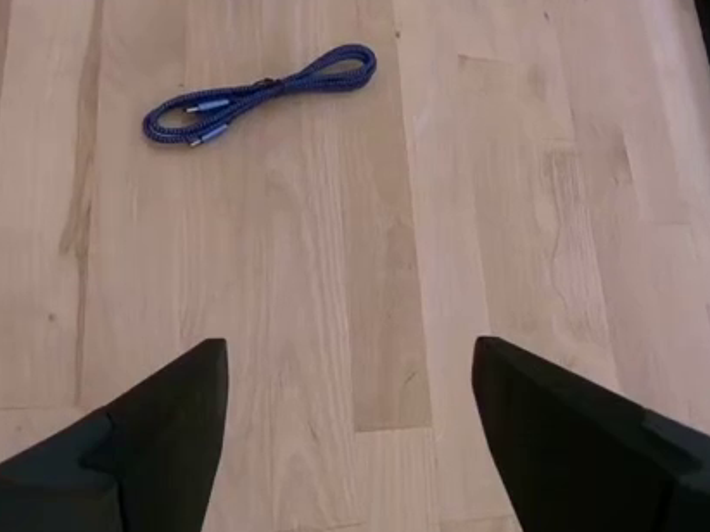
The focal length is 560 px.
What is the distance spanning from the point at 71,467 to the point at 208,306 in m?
0.233

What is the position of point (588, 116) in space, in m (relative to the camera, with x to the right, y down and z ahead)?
(0.169, -0.109, 0.431)

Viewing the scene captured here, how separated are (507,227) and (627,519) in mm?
320

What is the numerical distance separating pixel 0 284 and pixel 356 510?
0.209 metres

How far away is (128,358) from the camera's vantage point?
0.869 feet

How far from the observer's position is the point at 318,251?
1.046 ft

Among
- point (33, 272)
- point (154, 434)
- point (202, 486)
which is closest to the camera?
point (154, 434)

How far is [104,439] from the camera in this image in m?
0.064

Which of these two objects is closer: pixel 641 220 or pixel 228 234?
pixel 228 234

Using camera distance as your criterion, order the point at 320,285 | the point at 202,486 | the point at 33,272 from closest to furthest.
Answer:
the point at 202,486, the point at 33,272, the point at 320,285

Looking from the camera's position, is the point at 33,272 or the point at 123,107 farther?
the point at 123,107

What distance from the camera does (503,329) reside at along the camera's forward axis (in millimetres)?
355

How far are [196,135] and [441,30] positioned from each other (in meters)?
0.197

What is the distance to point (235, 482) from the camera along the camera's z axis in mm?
270

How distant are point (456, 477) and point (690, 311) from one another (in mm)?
223

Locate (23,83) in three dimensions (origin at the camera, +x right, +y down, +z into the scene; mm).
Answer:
(-173, -95, 277)

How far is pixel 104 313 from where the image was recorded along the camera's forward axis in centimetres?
26.6

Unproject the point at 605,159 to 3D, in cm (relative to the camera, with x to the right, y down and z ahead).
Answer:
(18.0, -7.7, 42.7)

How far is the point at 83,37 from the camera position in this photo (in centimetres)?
29.5

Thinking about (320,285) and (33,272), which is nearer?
(33,272)

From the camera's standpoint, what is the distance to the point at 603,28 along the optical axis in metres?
0.463

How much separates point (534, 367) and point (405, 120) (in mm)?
292

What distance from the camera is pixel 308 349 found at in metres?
0.302
